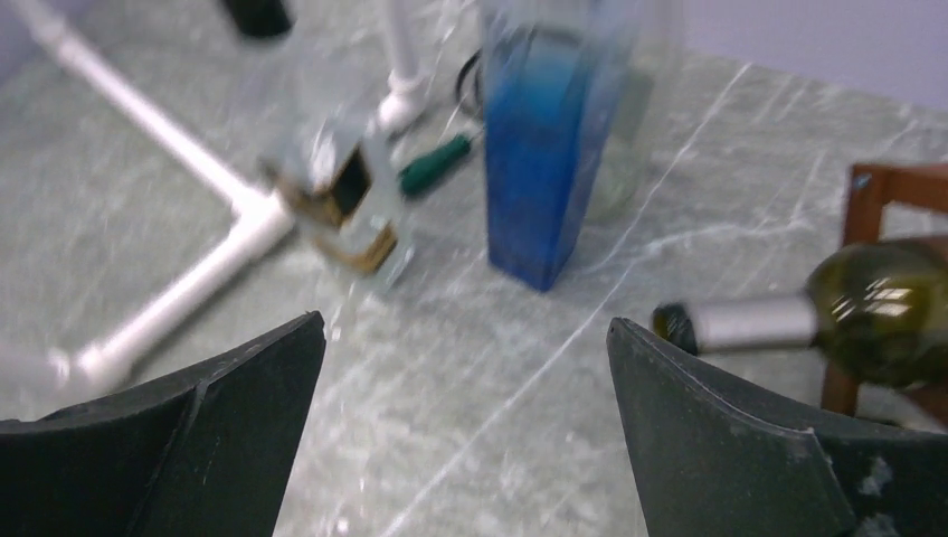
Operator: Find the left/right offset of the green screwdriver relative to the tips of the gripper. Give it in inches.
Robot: left 2.1 inches
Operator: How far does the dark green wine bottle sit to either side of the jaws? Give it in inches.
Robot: right 7.3 inches
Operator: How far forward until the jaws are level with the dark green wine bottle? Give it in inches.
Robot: 1.9 inches
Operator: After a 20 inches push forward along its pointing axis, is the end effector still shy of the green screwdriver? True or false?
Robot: false
